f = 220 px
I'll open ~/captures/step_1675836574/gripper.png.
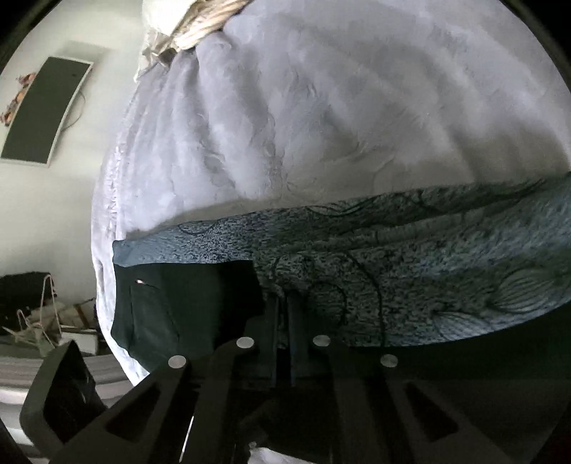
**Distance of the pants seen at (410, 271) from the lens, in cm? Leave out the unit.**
9.3

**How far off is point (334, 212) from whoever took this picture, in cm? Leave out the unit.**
11.8

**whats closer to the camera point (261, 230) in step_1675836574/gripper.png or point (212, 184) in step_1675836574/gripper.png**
point (261, 230) in step_1675836574/gripper.png

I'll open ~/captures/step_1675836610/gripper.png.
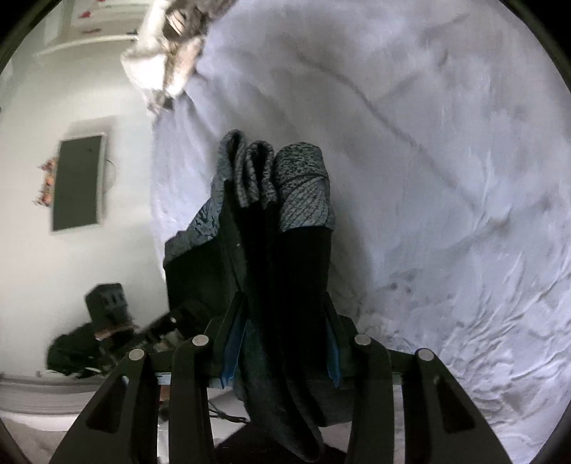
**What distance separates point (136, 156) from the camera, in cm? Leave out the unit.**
133.3

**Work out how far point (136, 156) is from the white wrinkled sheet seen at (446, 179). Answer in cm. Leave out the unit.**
183.2

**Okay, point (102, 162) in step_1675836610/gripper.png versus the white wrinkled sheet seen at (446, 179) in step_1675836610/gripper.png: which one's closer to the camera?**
white wrinkled sheet seen at (446, 179) in step_1675836610/gripper.png

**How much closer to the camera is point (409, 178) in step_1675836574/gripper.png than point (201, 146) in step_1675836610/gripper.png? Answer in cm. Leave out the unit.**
24.5

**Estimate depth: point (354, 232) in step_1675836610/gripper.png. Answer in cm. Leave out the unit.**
15.8

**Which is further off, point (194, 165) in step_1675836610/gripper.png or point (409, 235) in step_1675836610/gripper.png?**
point (194, 165) in step_1675836610/gripper.png

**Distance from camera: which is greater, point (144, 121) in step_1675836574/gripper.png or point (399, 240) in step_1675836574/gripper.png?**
point (144, 121) in step_1675836574/gripper.png

